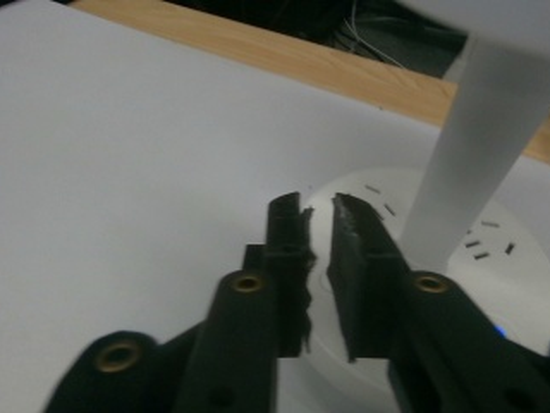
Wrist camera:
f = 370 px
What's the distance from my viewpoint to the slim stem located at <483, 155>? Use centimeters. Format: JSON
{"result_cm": 10}
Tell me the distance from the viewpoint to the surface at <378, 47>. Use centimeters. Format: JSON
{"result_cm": 167}
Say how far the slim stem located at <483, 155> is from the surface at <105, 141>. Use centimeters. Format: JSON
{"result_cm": 23}
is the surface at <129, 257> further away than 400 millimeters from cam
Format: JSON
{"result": false}
